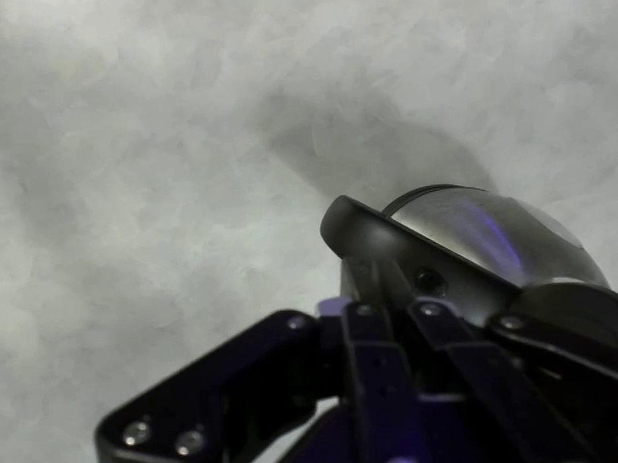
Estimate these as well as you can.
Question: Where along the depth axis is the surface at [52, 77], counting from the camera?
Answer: ~47.8 cm

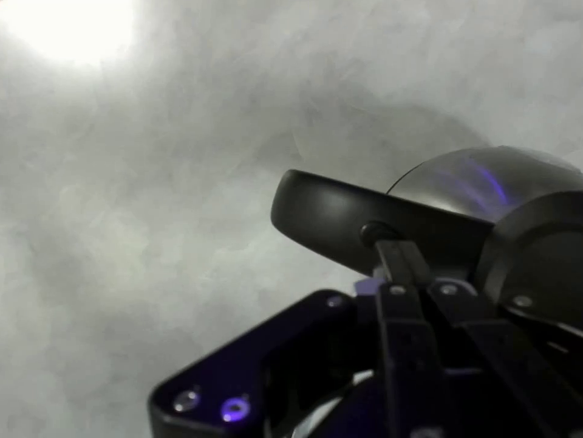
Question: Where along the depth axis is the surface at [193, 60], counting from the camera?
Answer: ~45.1 cm

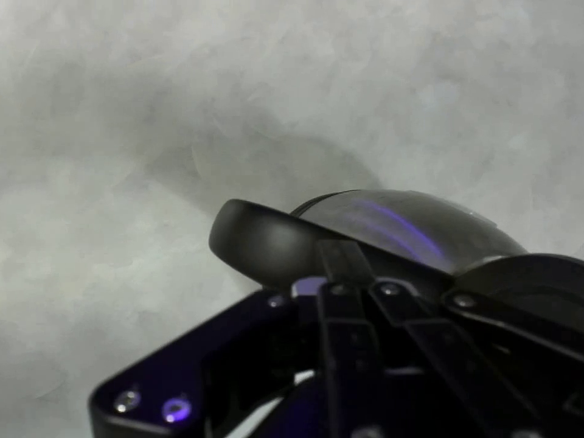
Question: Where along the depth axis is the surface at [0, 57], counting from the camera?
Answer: ~37.6 cm

